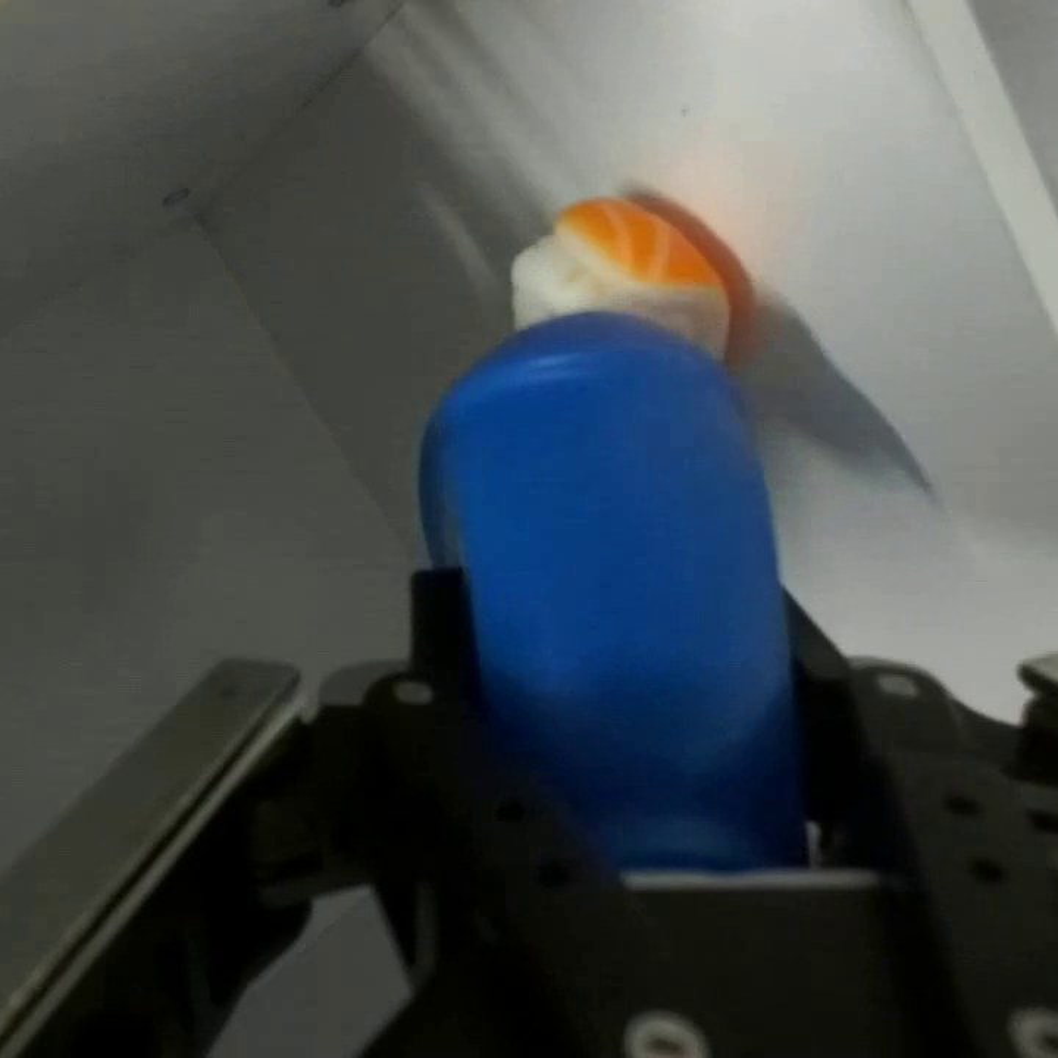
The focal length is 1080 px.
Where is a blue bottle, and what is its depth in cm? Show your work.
Position in the image: (595, 457)
Opposite edges: (470, 622), (777, 578)
Span in the image = √((777 - 470)² + (622 - 578)²) = 310 px
Actual span ≈ 4.0 cm
Distance from the camera = focal length × actual span / span in the image = 1080 × 4.0 / 310 = 13.9 cm
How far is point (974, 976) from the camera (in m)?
0.076
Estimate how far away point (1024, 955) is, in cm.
7.8
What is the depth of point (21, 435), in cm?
34.5
